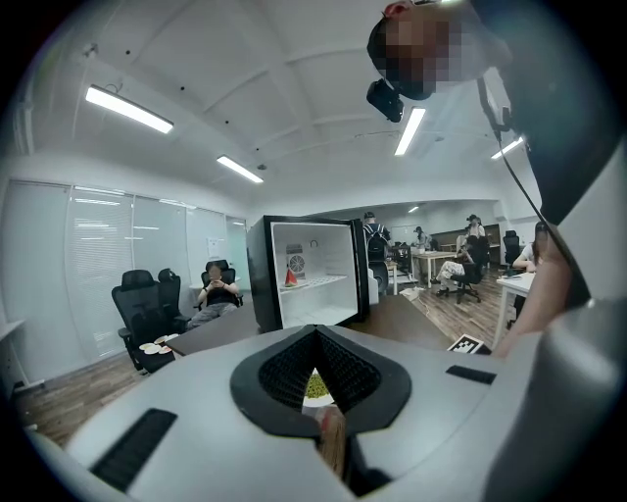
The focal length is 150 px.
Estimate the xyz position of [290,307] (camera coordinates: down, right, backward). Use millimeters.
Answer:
(265, -112, -703)

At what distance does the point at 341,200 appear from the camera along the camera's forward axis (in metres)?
3.666

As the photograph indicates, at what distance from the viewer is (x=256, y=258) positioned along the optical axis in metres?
0.553

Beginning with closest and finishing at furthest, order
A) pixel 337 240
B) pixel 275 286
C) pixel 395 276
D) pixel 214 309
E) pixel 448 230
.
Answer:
pixel 275 286
pixel 337 240
pixel 214 309
pixel 395 276
pixel 448 230

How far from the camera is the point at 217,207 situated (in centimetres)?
334.3

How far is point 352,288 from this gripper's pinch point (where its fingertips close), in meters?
0.619

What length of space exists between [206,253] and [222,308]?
195.9 centimetres

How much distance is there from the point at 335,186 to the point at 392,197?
1.472 m

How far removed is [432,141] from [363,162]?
71.59 inches

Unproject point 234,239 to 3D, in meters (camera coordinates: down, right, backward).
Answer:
(-0.405, -2.275, -4.007)

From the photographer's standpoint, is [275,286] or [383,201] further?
[383,201]

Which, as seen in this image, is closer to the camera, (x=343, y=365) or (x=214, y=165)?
(x=343, y=365)

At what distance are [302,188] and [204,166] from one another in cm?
256.9

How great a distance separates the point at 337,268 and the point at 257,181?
3234 mm

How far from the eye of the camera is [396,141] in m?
2.835

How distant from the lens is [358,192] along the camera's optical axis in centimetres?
353.5

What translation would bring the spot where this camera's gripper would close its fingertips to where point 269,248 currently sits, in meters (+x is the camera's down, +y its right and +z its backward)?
(-0.069, -0.142, -0.341)

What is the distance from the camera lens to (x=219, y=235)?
11.078 feet

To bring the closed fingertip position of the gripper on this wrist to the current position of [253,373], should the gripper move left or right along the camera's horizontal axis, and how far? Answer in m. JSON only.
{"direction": "left", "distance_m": 0.035}

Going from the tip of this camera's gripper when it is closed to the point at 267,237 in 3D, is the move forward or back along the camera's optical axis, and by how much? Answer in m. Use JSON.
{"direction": "forward", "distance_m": 0.340}

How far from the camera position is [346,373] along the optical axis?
0.072 m

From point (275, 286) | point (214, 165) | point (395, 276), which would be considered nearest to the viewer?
point (275, 286)

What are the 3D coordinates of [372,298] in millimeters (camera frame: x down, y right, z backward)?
(219, 290, -680)

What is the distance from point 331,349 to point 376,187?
4060mm

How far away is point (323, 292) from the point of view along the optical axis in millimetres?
823

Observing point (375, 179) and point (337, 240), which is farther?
point (375, 179)

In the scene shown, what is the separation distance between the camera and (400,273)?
3822mm
